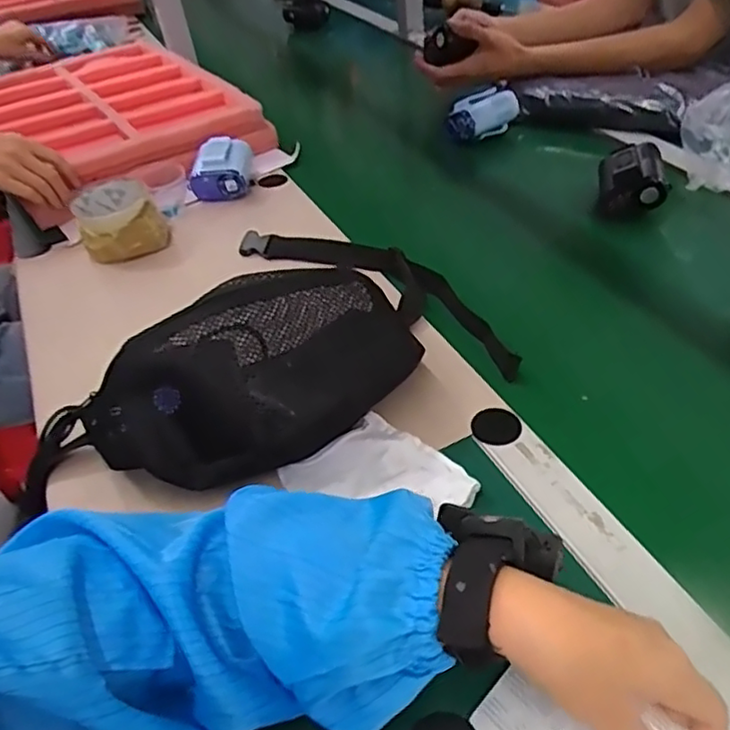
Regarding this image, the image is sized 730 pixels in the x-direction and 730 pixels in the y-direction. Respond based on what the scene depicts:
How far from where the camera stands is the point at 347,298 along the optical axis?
51.6 cm

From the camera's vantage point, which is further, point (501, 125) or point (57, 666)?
point (501, 125)

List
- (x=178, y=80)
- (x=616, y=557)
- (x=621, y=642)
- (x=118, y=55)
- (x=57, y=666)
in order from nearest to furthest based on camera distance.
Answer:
(x=57, y=666), (x=621, y=642), (x=616, y=557), (x=178, y=80), (x=118, y=55)

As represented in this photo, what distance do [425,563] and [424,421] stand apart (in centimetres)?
22.6

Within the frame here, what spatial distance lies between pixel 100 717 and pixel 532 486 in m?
0.297

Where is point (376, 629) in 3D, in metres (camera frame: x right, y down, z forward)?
(0.005, 0.117, 0.274)

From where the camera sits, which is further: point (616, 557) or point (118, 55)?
point (118, 55)

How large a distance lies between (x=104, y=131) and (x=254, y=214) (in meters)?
0.287

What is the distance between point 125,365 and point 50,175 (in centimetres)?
47.4

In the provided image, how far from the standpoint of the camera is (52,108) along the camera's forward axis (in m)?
1.010

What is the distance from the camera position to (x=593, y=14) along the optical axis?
117.7cm

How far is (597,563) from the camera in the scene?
1.275 ft

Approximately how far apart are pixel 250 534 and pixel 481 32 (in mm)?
869

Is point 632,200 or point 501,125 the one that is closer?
point 632,200

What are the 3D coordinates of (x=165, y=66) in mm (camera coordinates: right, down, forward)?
(-326, -488, 1089)

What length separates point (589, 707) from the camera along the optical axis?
0.263 m

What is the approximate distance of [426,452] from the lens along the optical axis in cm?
46.5

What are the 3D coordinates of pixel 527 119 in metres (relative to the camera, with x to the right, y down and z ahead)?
(0.237, -0.354, 0.926)

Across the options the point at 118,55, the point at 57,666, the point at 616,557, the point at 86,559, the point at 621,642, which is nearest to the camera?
the point at 57,666

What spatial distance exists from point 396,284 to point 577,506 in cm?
27.8

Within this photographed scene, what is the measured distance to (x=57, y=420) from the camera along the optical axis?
0.503 m

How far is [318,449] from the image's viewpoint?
0.466 metres

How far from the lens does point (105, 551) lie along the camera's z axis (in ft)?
1.020
